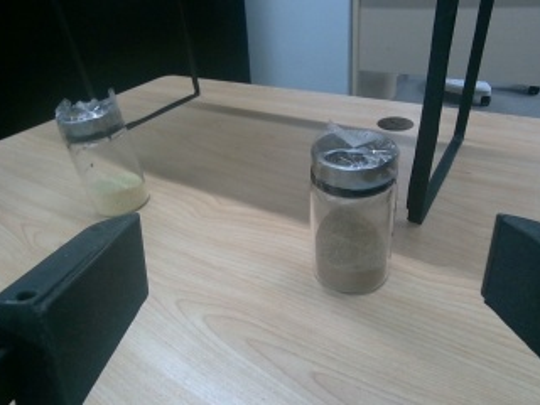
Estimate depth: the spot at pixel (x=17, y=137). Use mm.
674 mm
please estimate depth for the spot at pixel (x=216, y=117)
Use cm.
67 cm
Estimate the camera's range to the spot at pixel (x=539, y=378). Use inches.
9 in
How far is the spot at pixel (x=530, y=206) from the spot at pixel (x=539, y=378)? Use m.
0.20 m
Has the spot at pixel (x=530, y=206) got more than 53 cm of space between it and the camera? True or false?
False
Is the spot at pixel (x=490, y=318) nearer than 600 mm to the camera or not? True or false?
True
